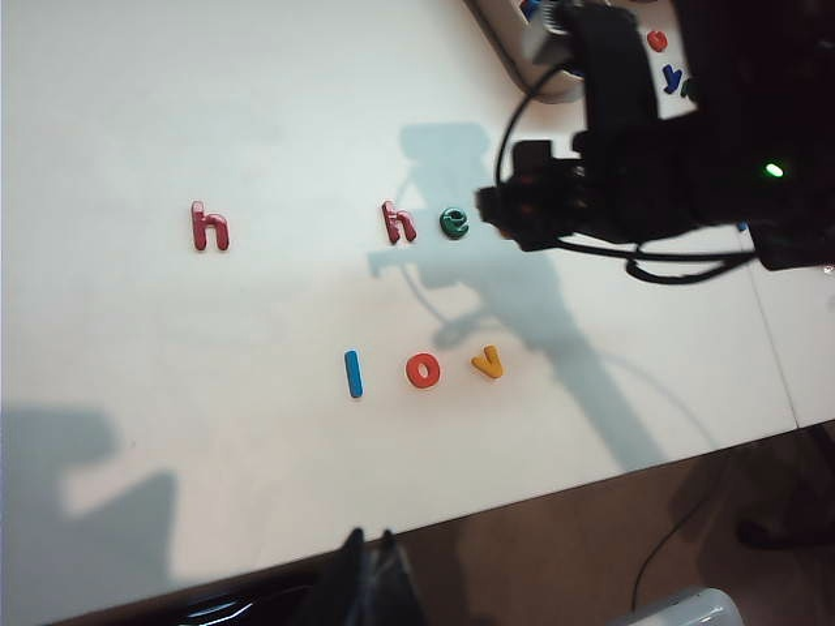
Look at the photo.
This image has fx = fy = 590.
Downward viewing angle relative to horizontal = 62 deg
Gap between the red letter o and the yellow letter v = 0.028 meters
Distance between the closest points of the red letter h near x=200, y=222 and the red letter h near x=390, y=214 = 0.112 meters
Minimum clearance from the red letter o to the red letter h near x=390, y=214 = 0.086 meters
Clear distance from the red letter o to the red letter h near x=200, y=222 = 0.143 meters
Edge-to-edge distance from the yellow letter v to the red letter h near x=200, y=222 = 0.189 meters
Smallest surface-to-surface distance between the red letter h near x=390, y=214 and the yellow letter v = 0.098 meters
